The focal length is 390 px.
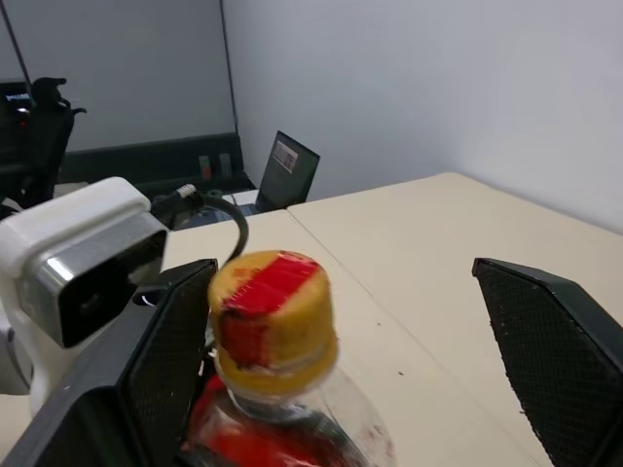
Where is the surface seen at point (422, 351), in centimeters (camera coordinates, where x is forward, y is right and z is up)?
(36.6, 10.7, -11.2)

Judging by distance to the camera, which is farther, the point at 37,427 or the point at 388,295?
the point at 388,295

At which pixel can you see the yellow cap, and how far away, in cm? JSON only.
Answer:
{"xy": [272, 322], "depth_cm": 8.1}

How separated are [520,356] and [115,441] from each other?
0.256 feet

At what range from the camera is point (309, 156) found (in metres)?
0.860

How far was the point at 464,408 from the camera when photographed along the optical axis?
30.7cm

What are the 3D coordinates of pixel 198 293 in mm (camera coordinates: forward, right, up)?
(84, -25, -13)

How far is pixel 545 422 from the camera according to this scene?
0.073 m

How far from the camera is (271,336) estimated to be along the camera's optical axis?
3.21 inches

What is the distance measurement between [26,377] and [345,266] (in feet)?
1.272

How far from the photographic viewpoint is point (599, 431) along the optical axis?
0.060 metres

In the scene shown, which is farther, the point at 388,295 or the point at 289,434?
the point at 388,295

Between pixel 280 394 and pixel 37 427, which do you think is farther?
pixel 280 394

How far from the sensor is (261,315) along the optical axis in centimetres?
8.1

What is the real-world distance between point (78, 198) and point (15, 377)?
0.109 meters

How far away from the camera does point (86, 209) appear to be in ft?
0.397

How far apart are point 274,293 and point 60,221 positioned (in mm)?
75

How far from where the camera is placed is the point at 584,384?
63 millimetres
